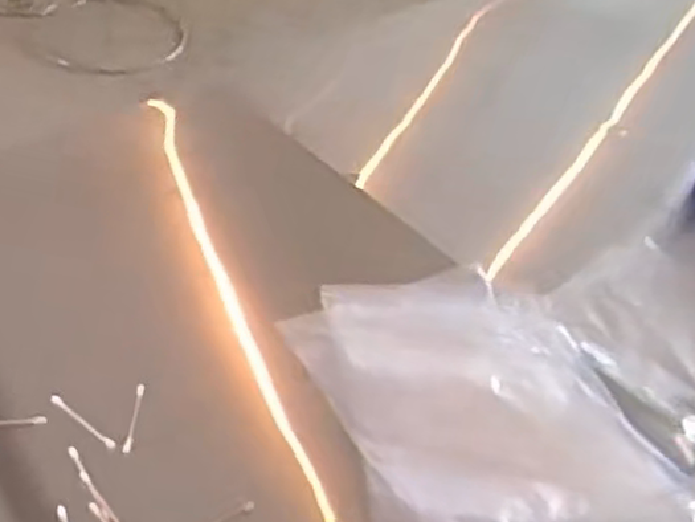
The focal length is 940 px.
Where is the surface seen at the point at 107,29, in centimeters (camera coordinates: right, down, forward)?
(-55.3, -53.1, 215.1)

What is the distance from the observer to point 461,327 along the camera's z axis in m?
0.819

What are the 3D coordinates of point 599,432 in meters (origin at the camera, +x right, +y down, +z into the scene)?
(0.181, 0.133, 0.775)

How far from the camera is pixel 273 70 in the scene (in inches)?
96.25

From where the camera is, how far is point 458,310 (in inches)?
32.73

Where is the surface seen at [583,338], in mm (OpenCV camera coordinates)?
(200, 73, 926)

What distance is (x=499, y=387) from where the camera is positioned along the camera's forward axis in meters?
0.801

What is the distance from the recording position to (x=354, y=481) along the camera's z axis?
711 mm

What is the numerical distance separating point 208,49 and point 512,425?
1.996 meters

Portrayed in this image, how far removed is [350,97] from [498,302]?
1.503 metres

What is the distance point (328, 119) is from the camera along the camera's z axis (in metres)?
2.442

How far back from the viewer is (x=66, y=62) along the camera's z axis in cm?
217.0

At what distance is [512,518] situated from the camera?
0.681 meters

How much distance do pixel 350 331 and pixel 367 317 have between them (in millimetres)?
19

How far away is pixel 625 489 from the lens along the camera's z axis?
2.423 ft
